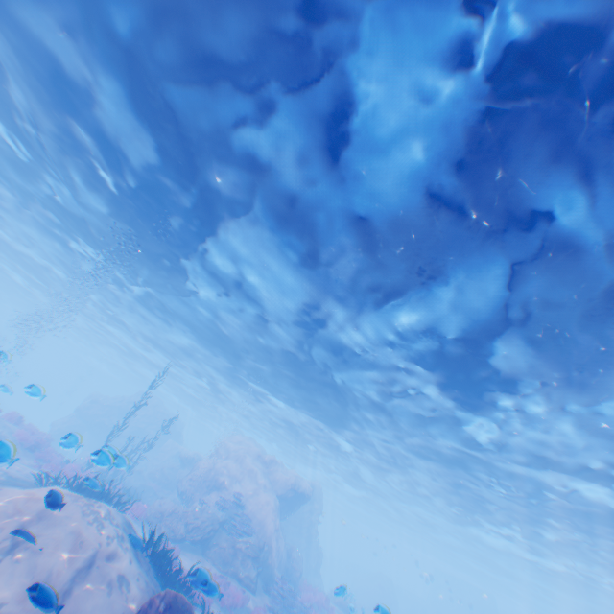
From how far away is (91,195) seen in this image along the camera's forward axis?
15031 mm

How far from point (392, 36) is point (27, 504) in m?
13.9

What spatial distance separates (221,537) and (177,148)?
19696 millimetres

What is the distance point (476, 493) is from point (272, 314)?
20.7 m

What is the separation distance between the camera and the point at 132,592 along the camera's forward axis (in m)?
7.50

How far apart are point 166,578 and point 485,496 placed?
22326mm

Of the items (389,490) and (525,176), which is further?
(389,490)

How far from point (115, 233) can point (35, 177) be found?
15.7ft

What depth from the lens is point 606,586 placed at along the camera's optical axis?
25.6 meters

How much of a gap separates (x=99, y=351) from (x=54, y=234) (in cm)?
3614

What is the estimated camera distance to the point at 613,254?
7.03 meters

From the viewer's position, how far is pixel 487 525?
2744cm

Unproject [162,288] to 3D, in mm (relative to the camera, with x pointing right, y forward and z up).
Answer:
(-9274, 19719, 1202)

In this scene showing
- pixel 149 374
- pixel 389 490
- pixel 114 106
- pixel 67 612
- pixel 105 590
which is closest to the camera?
pixel 67 612

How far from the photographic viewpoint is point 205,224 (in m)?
12.8

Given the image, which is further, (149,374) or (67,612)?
(149,374)

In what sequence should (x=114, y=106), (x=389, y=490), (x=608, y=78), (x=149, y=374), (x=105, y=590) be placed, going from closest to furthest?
(x=608, y=78) → (x=105, y=590) → (x=114, y=106) → (x=389, y=490) → (x=149, y=374)

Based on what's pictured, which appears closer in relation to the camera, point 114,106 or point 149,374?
point 114,106

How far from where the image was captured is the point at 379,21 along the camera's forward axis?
5.82 metres

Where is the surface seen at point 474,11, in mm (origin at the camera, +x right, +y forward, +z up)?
(2837, 5203, 5016)

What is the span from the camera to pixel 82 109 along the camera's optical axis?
1098 cm

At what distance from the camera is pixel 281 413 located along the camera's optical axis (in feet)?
97.1

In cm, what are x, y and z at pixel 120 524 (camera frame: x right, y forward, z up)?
(-551, 906, -641)
